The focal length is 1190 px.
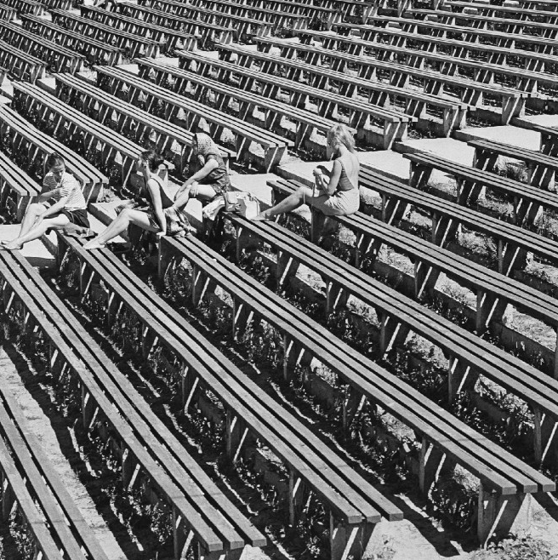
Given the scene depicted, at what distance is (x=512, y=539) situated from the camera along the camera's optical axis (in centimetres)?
621

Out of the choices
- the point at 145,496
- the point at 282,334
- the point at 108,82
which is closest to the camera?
the point at 145,496

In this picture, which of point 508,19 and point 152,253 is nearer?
point 152,253

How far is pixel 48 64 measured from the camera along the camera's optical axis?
71.3 feet

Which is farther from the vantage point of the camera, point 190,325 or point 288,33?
point 288,33

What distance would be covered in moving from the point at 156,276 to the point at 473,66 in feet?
24.8

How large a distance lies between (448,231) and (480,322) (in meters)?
2.16

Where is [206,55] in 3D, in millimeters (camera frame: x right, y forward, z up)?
(-1303, 21437, 4009)

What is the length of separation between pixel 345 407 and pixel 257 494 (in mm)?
927

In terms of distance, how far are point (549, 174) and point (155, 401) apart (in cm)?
552

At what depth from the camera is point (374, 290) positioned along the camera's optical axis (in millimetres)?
8781

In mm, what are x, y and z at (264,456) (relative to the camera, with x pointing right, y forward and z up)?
(-90, 7165, -1064)

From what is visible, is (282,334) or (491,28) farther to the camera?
(491,28)

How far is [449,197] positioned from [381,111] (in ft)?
9.04

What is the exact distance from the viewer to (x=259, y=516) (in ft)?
21.6

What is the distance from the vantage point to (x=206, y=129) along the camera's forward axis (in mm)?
15909

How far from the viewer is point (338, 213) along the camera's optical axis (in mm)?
10413

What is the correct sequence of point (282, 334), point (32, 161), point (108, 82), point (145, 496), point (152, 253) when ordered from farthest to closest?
point (108, 82), point (32, 161), point (152, 253), point (282, 334), point (145, 496)

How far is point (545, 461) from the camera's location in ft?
22.5

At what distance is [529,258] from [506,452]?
4022mm

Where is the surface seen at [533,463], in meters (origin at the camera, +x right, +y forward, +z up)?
(1.47, 6.91, -1.06)

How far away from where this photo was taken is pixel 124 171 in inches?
546

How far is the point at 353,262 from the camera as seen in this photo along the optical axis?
33.8 ft
